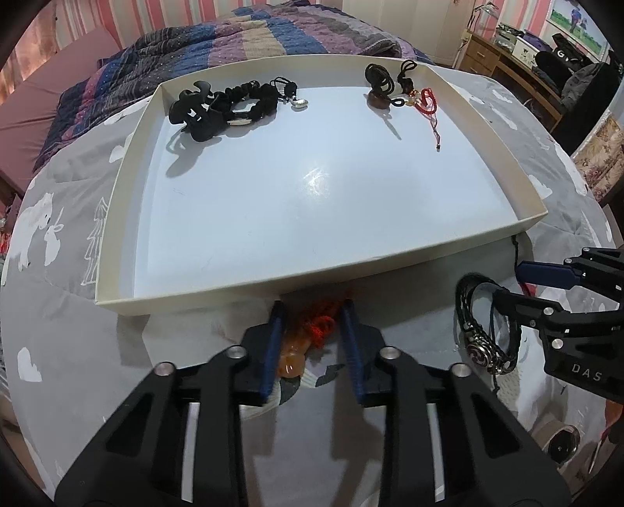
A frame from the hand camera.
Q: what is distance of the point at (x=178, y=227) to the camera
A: Its depth is about 14.3 cm.
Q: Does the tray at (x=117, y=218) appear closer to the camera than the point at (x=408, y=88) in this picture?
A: Yes.
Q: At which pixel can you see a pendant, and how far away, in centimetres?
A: (x=312, y=335), 11.6 cm
